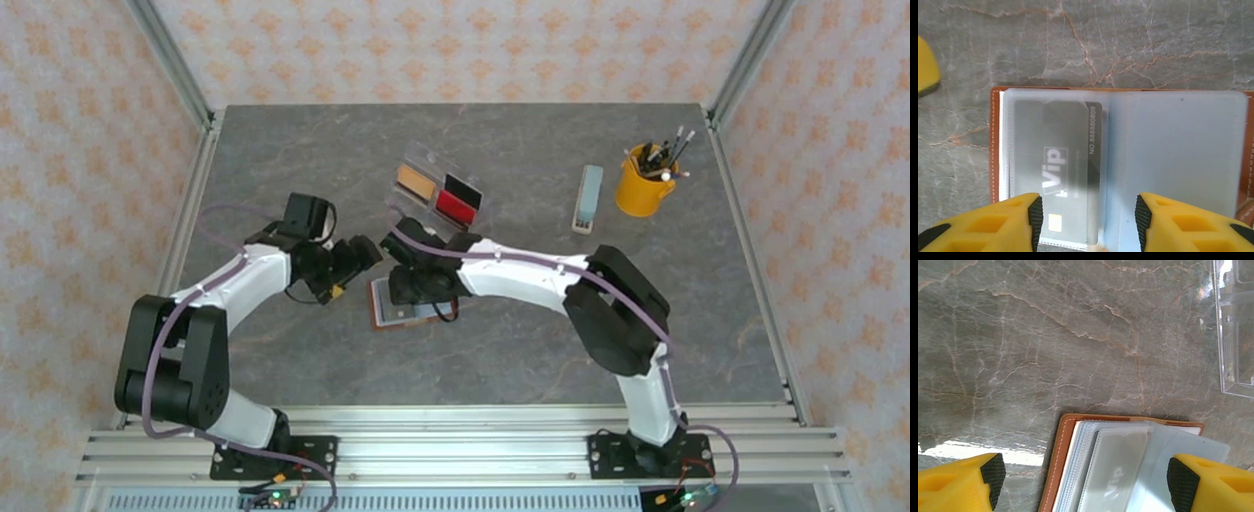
How far forward until the jaws are level with the grey card near (1057,157)?
1. 3.2 cm 2. 6.4 cm

1.

What planar nudge makes the fingers point straight at the card holder near (1170,152)?
1. 4.1 cm to the left, then 1.4 cm up 2. 4.1 cm to the right, then 1.4 cm up

2.

How far forward is the card holder near (1170,152), measured from the fingertips along where the gripper points?

1.8 cm

In the end effector's frame, what is the left/right and up/down move toward the grey card near (1057,157)?

1.9 cm to the left, then 0.1 cm up

